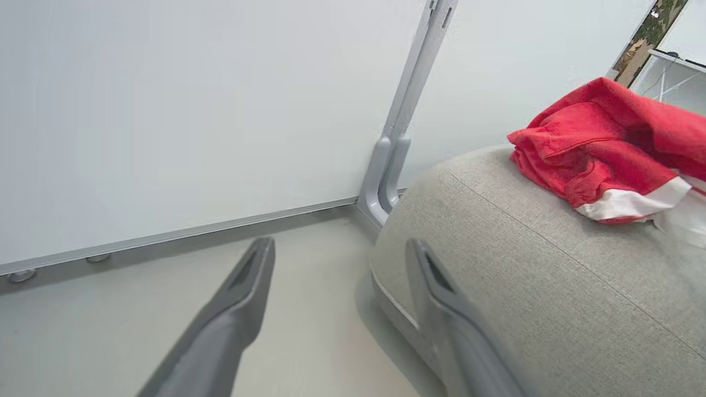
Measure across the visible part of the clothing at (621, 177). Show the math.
True size ≈ 14.0 cm
Edges: (604, 223), (651, 99)
Size in the image = √((651 − 604)² + (223 − 99)²) = 133 px
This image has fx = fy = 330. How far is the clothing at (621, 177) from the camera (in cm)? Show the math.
Depth = focal length × true size / size in the image = 330 × 14.0 / 133 = 34.7 cm
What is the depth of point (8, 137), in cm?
35.2
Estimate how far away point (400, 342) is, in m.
0.594
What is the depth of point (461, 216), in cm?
41.0
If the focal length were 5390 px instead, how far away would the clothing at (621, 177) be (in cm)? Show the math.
Depth = focal length × true size / size in the image = 5390 × 14.0 / 133 = 567.4 cm
